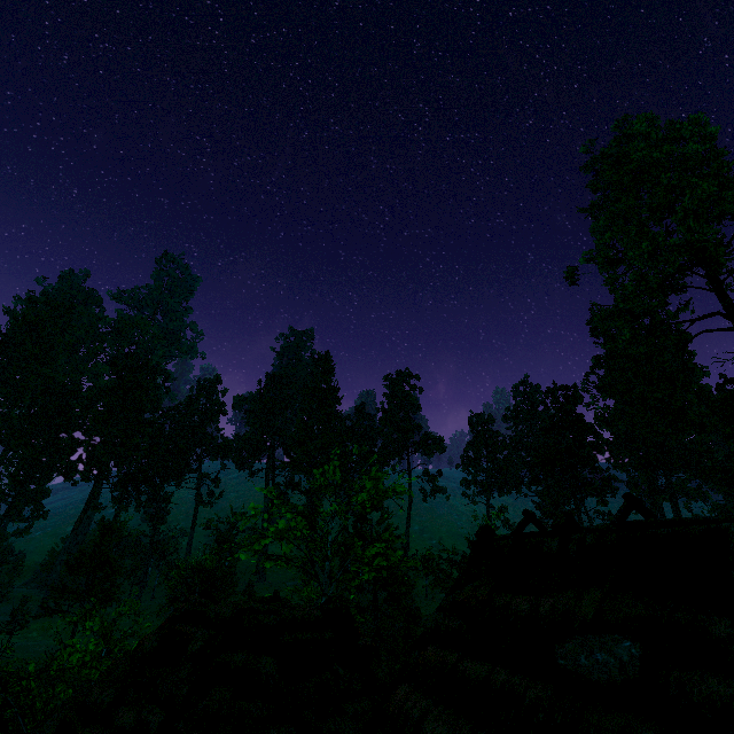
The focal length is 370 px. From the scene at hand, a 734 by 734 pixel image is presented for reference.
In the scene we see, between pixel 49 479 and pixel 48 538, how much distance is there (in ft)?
146

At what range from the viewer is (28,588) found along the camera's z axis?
151 ft

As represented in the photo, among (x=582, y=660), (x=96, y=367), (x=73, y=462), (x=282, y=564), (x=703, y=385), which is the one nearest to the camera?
(x=582, y=660)

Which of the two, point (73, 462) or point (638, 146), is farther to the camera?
point (73, 462)

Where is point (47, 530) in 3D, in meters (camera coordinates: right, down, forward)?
(-64.78, 33.15, 74.44)

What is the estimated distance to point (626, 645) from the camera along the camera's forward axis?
3.61 metres

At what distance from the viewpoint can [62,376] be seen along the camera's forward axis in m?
59.6

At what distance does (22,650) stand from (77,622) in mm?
20174

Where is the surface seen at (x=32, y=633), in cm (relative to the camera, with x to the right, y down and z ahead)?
(-3103, 2475, 3406)

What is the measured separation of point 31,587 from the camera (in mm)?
46250

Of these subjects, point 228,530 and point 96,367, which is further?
point 96,367

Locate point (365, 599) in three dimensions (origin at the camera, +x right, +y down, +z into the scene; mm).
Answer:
(-183, 24699, 39031)

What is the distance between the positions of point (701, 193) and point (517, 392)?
33462 mm

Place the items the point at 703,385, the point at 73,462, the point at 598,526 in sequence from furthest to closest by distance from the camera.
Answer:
the point at 73,462
the point at 703,385
the point at 598,526

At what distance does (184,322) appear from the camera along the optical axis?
76.8m

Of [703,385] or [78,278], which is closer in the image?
[703,385]

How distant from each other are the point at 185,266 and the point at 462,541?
249 feet

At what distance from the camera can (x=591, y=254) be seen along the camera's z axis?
39.5 meters

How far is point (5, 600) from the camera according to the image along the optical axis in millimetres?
37781

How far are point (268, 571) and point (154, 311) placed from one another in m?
52.4

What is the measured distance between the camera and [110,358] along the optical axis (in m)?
65.7

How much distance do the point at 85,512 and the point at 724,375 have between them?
236ft

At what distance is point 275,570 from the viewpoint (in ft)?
180
